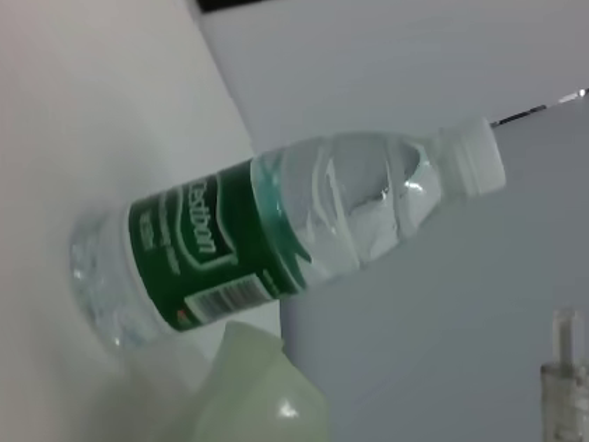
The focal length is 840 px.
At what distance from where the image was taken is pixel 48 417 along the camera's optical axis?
0.296 meters

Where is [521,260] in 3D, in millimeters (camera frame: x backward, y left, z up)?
(-639, -174, -30)

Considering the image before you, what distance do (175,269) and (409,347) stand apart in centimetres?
31.3

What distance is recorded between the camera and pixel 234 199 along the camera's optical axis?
13.21 inches

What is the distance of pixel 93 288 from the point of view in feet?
1.130

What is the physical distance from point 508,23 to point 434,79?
0.081m

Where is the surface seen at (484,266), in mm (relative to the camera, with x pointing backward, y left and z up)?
(-650, -148, -35)

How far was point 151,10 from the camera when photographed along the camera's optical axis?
24.42 inches

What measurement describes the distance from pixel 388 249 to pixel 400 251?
0.367 metres

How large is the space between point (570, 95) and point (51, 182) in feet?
1.857

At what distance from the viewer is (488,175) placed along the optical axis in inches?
13.04

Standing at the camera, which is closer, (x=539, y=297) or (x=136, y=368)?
(x=136, y=368)

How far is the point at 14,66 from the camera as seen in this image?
0.369 meters

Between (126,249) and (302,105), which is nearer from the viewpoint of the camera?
(126,249)

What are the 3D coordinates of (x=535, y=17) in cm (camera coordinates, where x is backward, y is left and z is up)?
(-74.8, -21.3, 18.0)

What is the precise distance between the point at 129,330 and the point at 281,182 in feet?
0.291

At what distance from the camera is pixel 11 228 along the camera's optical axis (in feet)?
1.045

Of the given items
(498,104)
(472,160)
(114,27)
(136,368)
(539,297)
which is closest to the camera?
(472,160)

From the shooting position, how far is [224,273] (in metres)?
0.335

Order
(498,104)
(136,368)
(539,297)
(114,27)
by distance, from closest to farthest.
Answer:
(136,368)
(114,27)
(539,297)
(498,104)

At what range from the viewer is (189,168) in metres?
0.573

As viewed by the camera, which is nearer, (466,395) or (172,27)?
(466,395)
